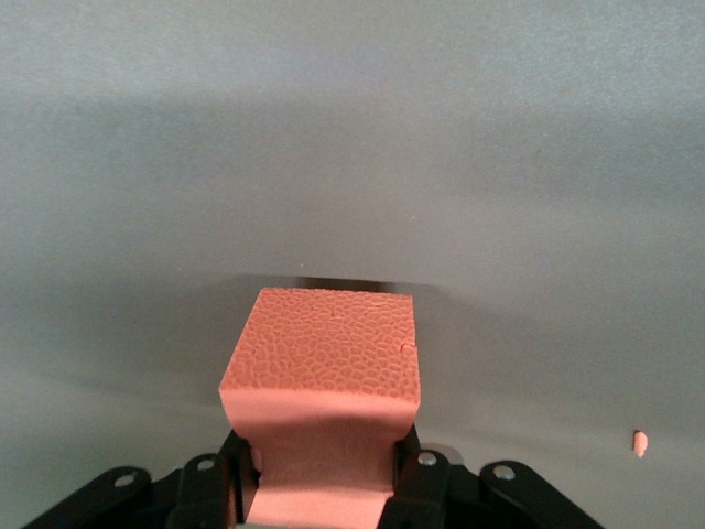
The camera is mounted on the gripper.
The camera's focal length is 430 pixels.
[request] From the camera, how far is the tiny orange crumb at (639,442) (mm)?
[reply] Approx. 208 millimeters.
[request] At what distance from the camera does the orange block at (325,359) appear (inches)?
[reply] Approx. 5.2 inches.
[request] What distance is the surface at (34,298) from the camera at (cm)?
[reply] Approx. 21.6 centimeters.
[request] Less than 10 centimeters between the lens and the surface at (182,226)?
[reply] No.
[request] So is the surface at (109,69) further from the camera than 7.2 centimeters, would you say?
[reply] Yes.
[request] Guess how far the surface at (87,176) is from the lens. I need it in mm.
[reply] Approx. 189 millimeters.
